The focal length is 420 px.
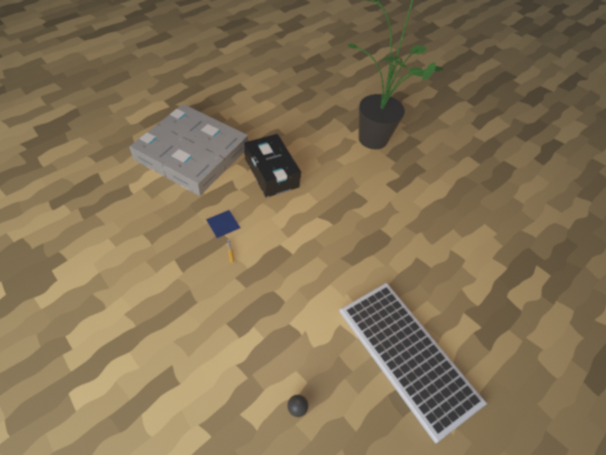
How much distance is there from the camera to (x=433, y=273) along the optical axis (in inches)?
39.53

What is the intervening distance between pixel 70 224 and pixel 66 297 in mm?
200

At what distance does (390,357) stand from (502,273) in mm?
370

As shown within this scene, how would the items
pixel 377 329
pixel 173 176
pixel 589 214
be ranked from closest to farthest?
pixel 377 329 < pixel 173 176 < pixel 589 214

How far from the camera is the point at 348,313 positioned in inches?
35.83

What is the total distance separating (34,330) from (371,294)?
71.1cm

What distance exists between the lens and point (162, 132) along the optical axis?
1.14 meters

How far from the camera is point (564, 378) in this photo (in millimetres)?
885

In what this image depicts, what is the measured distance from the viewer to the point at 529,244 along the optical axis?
1.08 metres

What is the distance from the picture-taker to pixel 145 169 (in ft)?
3.67

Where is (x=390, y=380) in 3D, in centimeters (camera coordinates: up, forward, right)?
(-30.0, 84.2, 17.1)

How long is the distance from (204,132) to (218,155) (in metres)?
0.10

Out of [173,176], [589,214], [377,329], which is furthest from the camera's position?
[589,214]

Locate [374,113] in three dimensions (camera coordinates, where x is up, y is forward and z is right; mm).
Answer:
(310, 1154, 192)

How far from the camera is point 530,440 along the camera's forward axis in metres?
0.81

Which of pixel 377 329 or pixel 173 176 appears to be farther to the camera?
pixel 173 176

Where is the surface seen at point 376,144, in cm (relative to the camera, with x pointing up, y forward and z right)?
(23.6, 121.5, 20.7)

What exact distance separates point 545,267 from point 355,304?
48.4 cm

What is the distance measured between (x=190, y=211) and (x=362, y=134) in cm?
52.7

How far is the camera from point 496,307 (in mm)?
967

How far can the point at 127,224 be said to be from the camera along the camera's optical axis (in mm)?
1011
